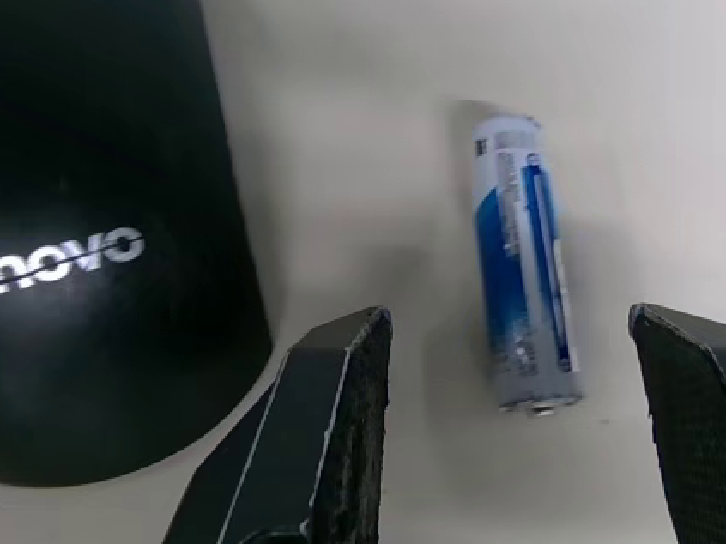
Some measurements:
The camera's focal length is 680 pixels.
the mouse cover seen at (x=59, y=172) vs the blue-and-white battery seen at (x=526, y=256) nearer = mouse cover
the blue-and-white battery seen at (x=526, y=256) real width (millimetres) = 14
